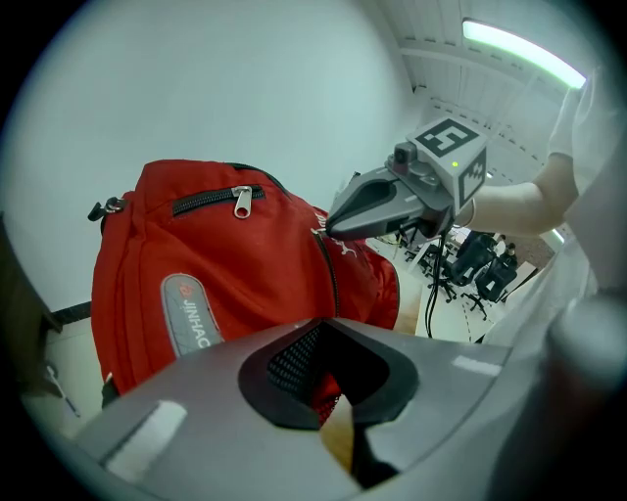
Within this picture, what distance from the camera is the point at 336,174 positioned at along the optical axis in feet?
4.340

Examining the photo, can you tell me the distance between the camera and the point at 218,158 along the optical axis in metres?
0.598

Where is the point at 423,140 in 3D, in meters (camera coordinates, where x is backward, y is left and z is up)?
(-0.113, -0.114, 0.115)

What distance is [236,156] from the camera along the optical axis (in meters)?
0.655

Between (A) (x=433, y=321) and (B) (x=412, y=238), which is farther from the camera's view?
(A) (x=433, y=321)

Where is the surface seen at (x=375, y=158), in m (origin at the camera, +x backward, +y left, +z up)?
(-1.634, -0.770, 1.171)

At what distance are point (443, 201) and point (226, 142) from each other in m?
0.881

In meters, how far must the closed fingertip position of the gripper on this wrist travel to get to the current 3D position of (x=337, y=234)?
0.084

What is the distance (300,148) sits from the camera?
35.20 inches

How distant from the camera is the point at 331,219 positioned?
0.158 meters

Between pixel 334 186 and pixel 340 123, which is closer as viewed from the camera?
pixel 340 123

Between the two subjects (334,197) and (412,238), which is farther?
(334,197)

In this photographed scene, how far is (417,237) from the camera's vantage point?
18.0 centimetres

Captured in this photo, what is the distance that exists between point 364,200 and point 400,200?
0.145 feet

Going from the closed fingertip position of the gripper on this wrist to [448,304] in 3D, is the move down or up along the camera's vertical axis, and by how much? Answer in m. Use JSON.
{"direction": "down", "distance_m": 0.789}

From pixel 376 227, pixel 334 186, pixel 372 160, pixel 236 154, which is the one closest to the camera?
pixel 376 227

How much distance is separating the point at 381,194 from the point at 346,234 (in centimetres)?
7.4

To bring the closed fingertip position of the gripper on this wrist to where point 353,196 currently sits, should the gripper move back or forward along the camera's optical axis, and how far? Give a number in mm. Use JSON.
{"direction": "forward", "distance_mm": 52}

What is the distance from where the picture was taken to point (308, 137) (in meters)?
0.879

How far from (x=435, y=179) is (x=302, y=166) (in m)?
1.065

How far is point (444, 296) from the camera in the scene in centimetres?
184.4

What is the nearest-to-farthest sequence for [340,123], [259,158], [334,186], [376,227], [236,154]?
1. [376,227]
2. [236,154]
3. [259,158]
4. [340,123]
5. [334,186]

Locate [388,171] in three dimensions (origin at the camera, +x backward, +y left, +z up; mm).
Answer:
(-156, -88, 94)

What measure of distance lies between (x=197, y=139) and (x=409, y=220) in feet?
2.828

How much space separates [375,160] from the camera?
1.676 m

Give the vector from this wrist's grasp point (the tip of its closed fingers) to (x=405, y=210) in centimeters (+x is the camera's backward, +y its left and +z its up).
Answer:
(-1.9, -8.0, 9.1)

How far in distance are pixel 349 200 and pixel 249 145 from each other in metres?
0.819
